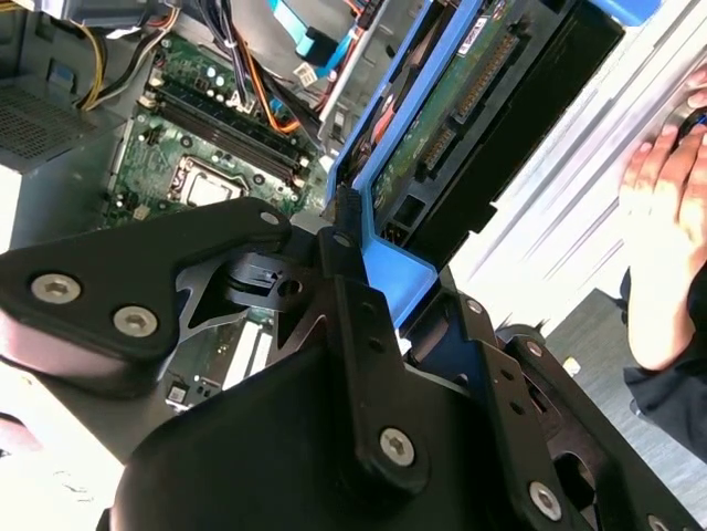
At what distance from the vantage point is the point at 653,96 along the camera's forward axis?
400 mm

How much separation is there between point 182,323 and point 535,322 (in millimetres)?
516

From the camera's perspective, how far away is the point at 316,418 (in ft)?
0.225

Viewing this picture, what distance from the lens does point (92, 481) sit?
2.36 inches

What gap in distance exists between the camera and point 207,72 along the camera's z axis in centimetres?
37.5

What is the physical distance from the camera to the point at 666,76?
392 mm

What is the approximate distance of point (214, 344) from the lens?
0.465 metres

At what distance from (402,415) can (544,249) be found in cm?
46.2

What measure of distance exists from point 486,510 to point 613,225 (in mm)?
480

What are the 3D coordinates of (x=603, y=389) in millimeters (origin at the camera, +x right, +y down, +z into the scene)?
(1005, 507, 1731)

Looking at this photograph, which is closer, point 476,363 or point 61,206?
point 476,363

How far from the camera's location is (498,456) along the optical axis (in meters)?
0.072

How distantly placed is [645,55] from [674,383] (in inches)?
17.87

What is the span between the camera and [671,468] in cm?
200.8

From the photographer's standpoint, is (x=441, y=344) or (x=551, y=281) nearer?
(x=441, y=344)

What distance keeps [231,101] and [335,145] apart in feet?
0.350

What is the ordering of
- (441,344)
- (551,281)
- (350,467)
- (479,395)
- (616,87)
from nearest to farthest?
(350,467)
(479,395)
(441,344)
(616,87)
(551,281)

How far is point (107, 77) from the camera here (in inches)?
15.30

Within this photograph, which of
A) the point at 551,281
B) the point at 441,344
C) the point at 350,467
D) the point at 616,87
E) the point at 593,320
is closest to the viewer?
the point at 350,467

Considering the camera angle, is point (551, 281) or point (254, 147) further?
point (551, 281)

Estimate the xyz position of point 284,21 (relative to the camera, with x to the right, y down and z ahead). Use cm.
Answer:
(-3.2, -11.4, 20.5)

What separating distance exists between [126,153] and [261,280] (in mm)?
388

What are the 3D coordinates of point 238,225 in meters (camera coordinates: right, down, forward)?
(-0.026, -0.009, 0.098)
